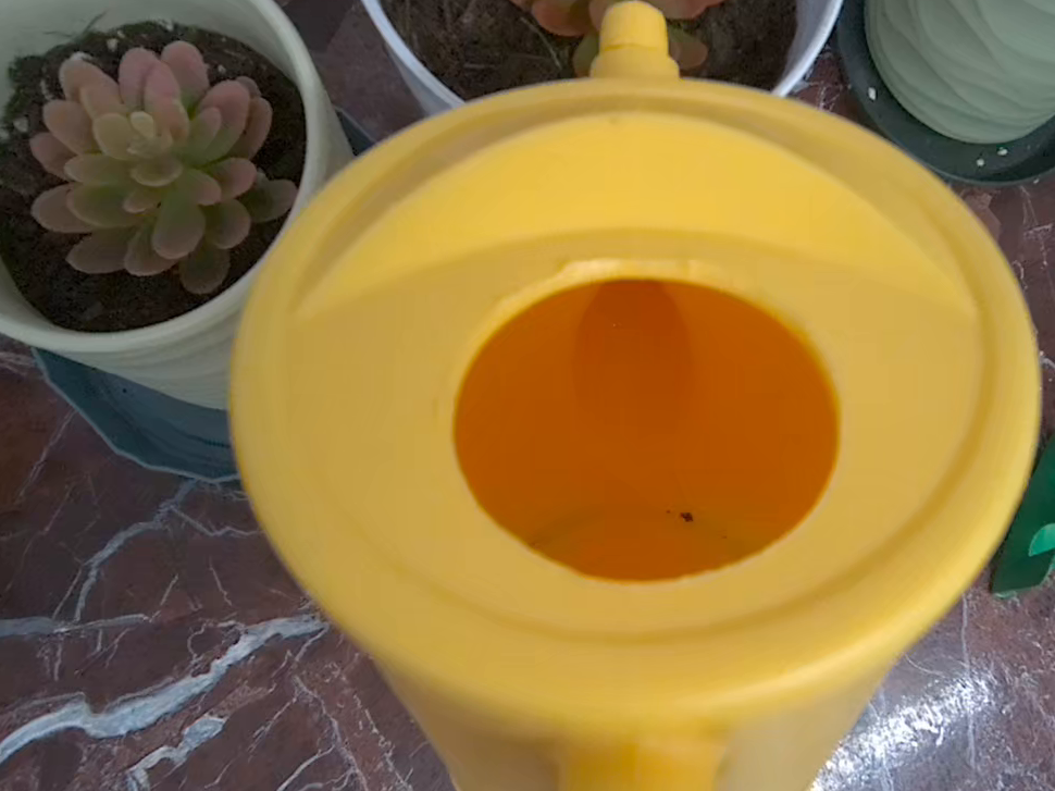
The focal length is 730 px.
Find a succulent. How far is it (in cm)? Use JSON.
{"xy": [150, 140], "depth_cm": 18.8}
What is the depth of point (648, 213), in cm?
9.1
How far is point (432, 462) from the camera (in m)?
0.074
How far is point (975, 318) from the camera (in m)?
0.085
